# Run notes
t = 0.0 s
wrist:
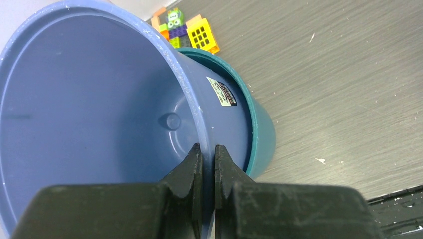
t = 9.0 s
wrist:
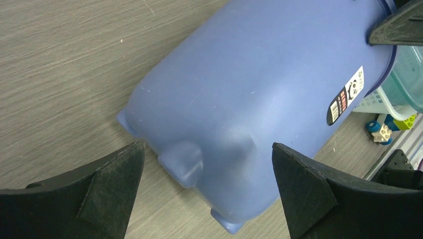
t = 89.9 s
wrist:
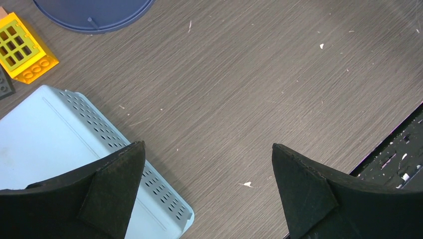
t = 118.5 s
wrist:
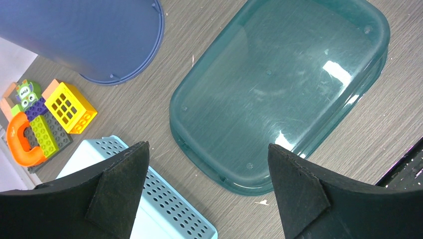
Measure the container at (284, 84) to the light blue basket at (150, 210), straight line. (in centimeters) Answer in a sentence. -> The direct distance between the container at (284, 84) and the light blue basket at (150, 210) works out to 29.4 centimetres.
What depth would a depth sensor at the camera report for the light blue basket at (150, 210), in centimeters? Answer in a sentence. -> In this image, the depth of the light blue basket at (150, 210) is roughly 32.3 centimetres.
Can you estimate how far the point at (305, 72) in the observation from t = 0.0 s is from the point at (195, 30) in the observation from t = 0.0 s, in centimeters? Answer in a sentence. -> The distance separating the point at (195, 30) in the observation from t = 0.0 s and the point at (305, 72) in the observation from t = 0.0 s is roughly 31.6 centimetres.
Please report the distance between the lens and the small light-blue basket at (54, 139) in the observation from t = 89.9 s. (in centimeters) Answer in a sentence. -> The small light-blue basket at (54, 139) in the observation from t = 89.9 s sits 26.8 centimetres from the camera.
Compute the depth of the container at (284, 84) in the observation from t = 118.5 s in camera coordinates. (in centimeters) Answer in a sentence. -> The container at (284, 84) in the observation from t = 118.5 s is at a depth of 36.3 centimetres.
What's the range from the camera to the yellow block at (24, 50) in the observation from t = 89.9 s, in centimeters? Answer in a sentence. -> The z-distance from the camera to the yellow block at (24, 50) in the observation from t = 89.9 s is 34.2 centimetres.
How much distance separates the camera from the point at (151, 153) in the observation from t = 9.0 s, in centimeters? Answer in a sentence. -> Looking through the camera, the point at (151, 153) in the observation from t = 9.0 s is about 33.8 centimetres away.
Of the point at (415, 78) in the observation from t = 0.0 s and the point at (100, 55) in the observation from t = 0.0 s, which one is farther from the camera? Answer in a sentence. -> Of the point at (100, 55) in the observation from t = 0.0 s and the point at (415, 78) in the observation from t = 0.0 s, the more remote from the camera is the point at (415, 78) in the observation from t = 0.0 s.
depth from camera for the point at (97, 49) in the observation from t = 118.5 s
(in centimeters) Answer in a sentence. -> The distance from the camera to the point at (97, 49) in the observation from t = 118.5 s comes out to 35.6 centimetres.
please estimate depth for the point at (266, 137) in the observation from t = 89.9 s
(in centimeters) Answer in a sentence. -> Measured from the camera, the point at (266, 137) in the observation from t = 89.9 s is 36.1 centimetres away.
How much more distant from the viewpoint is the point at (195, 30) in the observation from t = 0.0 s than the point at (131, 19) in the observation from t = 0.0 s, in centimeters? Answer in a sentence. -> Relative to the camera, the point at (195, 30) in the observation from t = 0.0 s is deeper than the point at (131, 19) in the observation from t = 0.0 s by 48.0 centimetres.
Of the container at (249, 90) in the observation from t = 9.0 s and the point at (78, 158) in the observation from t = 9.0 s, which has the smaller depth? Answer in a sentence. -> When the container at (249, 90) in the observation from t = 9.0 s and the point at (78, 158) in the observation from t = 9.0 s are compared by distance to the camera, the closer is the container at (249, 90) in the observation from t = 9.0 s.
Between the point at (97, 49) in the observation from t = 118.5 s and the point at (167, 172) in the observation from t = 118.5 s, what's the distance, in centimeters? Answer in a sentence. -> The point at (97, 49) in the observation from t = 118.5 s and the point at (167, 172) in the observation from t = 118.5 s sit about 24.9 centimetres from each other.
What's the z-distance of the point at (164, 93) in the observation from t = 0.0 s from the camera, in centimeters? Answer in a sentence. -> The distance between the lens and the point at (164, 93) in the observation from t = 0.0 s is 27.5 centimetres.
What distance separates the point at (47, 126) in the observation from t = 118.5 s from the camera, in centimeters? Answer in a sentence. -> The point at (47, 126) in the observation from t = 118.5 s has a depth from the camera of 47.7 centimetres.
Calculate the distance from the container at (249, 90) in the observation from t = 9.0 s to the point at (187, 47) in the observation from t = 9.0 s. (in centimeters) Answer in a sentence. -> The point at (187, 47) in the observation from t = 9.0 s lies at a distance from the container at (249, 90) in the observation from t = 9.0 s of about 7.9 centimetres.
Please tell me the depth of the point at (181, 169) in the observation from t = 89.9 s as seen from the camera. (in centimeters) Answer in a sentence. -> As far as I can tell, the point at (181, 169) in the observation from t = 89.9 s is 35.0 centimetres from the camera.
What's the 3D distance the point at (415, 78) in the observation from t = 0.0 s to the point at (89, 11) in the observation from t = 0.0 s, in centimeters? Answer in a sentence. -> The distance of the point at (415, 78) in the observation from t = 0.0 s from the point at (89, 11) in the observation from t = 0.0 s is about 57.0 centimetres.
